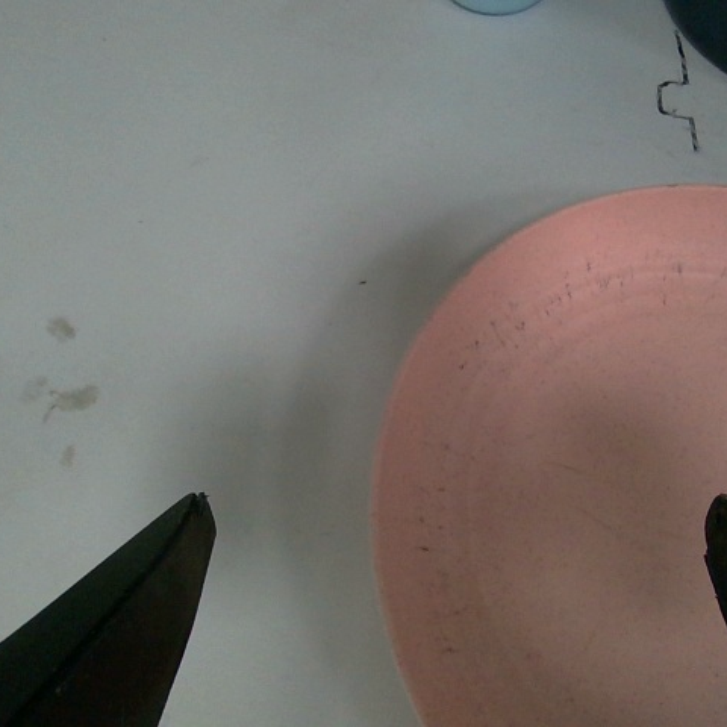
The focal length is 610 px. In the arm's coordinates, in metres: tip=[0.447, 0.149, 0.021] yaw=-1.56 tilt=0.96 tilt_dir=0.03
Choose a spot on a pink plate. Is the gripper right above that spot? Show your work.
Pink plate: at (662, 349)
Going straight down, the gripper lands at: (423, 568)
Error right in the picture ≈ 0.089 m
Error up in the picture ≈ 0.078 m
Picture right, in the arm's axes = (cos(yaw), sin(yaw)) = (cos(-1.56), sin(-1.56)) = (0.011, -1.000)
Picture up, in the arm's axes = (-sin(yaw), cos(yaw)) = (1.000, 0.011)
Move = error right × picture right + error up × picture up = 0.089 × (0.011, -1.000) + 0.078 × (1.000, 0.011) = (0.079, -0.088) m
New position = tip + move = (0.447, 0.149) + (0.079, -0.088) = (0.526, 0.061) m
Length of the move = √(0.079² + (-0.088)²) = 0.118 m
Lined up (within 0.02 m)? 0.118 ≥ 0.02, so no
